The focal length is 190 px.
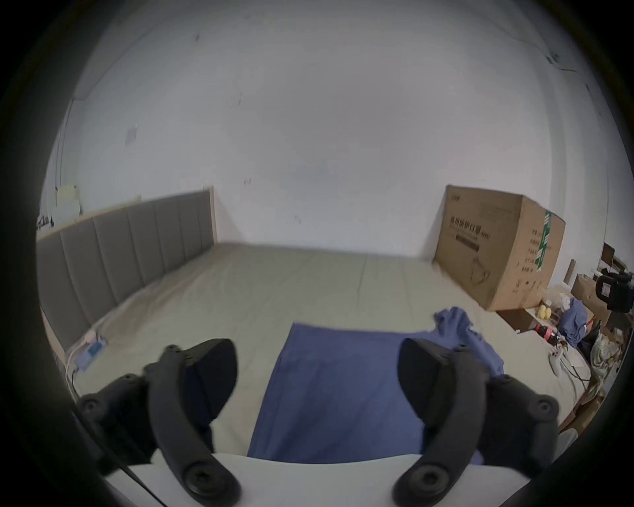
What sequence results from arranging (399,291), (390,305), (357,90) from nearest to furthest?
(390,305) < (399,291) < (357,90)

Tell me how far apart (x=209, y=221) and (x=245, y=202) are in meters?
0.273

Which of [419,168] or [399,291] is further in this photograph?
[419,168]

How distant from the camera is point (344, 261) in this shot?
0.985 m

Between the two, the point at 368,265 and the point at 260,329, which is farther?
the point at 368,265

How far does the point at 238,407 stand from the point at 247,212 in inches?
42.61

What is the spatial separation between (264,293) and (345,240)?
0.648 meters

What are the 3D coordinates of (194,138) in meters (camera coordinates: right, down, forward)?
(-0.862, -0.813, 0.956)

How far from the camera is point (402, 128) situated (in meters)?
0.859

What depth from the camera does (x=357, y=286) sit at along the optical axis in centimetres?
74.7

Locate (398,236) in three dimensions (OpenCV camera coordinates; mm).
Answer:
(508, -113, 1099)

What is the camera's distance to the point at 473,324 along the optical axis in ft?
1.571

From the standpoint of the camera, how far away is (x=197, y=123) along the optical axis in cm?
91.5

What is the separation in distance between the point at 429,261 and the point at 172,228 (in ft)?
4.909

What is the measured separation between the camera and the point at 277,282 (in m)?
0.743

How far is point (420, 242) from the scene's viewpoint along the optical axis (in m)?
1.098

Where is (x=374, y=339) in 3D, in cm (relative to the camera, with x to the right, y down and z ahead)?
(15.8, 23.9, 47.2)

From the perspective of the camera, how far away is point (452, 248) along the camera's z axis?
0.903 meters

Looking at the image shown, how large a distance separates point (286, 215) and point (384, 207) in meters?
0.592

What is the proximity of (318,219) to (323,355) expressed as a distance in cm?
83.2

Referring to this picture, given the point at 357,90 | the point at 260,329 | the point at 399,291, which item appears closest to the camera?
the point at 260,329

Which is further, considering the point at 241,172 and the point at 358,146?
the point at 241,172

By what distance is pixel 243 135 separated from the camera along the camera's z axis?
3.134 ft
